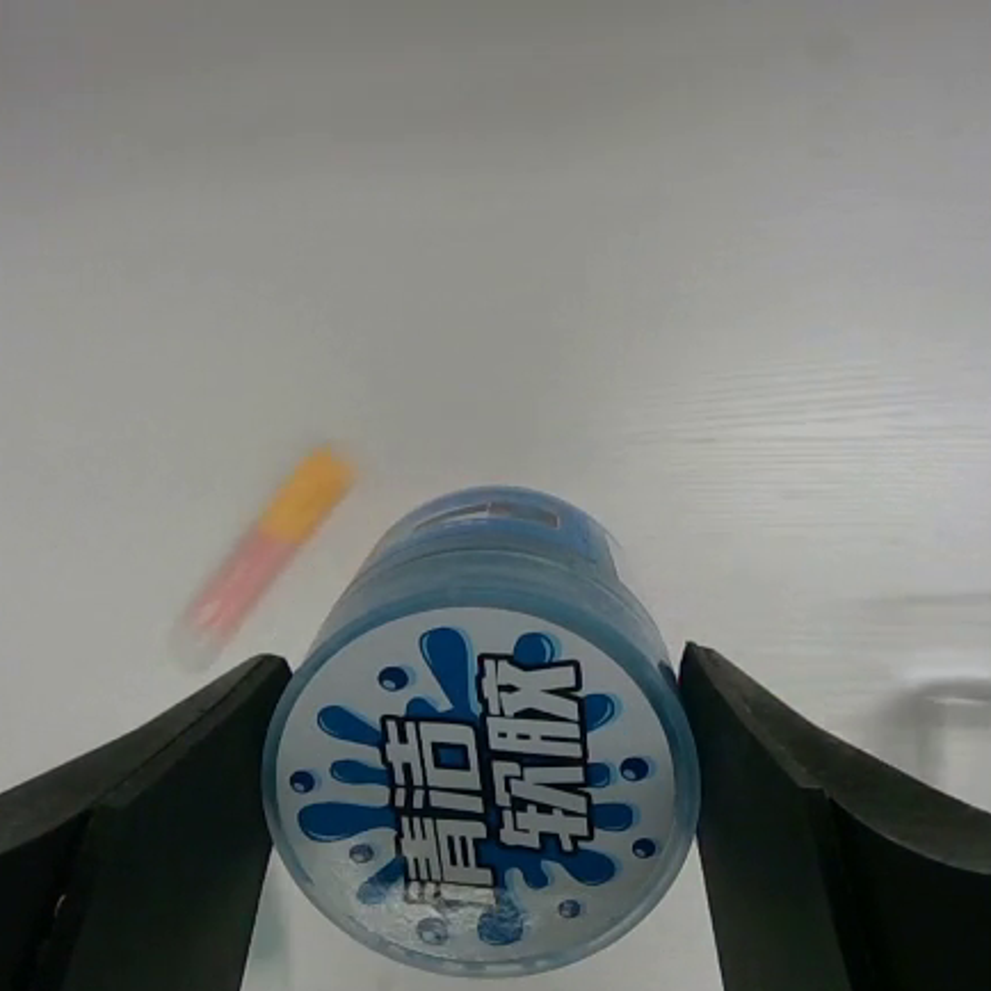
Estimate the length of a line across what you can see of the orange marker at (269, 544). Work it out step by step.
True size ~ 12.0 cm
Edge pixels: (182, 654), (339, 457)
Apparent size = sqrt((339 - 182)**2 + (654 - 457)**2) = 252 px
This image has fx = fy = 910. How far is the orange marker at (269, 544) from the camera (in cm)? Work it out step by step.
Depth = focal length * true size / apparent size = 910 * 12.0 / 252 = 43.3 cm
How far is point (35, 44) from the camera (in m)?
0.475
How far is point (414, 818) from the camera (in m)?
0.130
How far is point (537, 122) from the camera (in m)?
0.419
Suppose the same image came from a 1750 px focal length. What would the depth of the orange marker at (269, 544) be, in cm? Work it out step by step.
Depth = focal length * true size / apparent size = 1750 * 12.0 / 252 = 83.3 cm
